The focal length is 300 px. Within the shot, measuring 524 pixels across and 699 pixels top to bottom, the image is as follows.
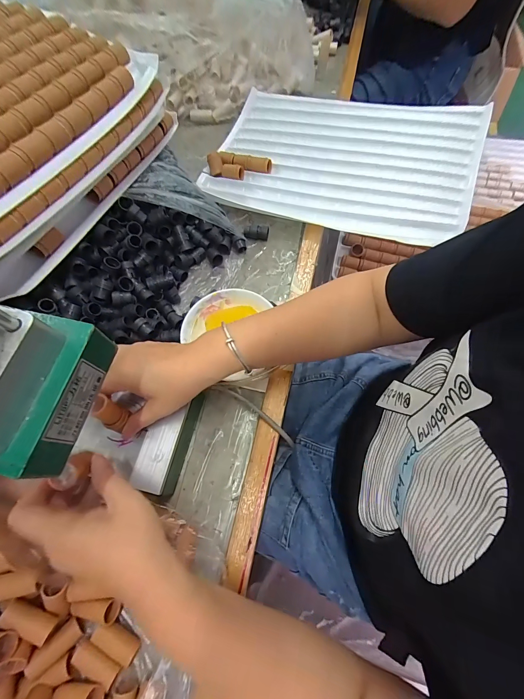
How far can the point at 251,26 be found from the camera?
1.863 feet

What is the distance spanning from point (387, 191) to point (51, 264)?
0.50m

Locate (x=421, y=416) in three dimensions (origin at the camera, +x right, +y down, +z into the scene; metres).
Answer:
(0.137, 0.058, 0.254)

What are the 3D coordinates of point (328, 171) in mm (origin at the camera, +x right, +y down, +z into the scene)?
(117, -312, 520)

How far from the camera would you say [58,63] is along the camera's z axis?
35.7 cm

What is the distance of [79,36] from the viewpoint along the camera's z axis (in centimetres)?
39.5

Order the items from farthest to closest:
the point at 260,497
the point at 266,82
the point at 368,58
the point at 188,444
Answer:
the point at 368,58
the point at 266,82
the point at 188,444
the point at 260,497

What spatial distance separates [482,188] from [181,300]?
2.732ft

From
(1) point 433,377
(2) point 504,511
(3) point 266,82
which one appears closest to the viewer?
(2) point 504,511

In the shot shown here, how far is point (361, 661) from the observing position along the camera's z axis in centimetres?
25.3

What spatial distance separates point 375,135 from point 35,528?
0.71 metres

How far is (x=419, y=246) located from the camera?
425mm

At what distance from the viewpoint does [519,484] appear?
0.520 ft

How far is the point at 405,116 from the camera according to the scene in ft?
1.75

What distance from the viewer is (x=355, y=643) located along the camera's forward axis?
472mm

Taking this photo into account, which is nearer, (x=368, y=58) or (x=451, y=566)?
(x=451, y=566)

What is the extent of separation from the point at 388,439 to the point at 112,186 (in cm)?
47.5

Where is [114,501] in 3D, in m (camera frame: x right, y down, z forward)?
(-0.122, 0.126, 0.245)

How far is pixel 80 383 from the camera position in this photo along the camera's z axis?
184 mm

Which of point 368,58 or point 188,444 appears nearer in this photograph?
point 188,444

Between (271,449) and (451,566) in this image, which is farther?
(271,449)

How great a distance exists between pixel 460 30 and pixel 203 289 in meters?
0.96

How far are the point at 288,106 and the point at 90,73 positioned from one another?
378 millimetres
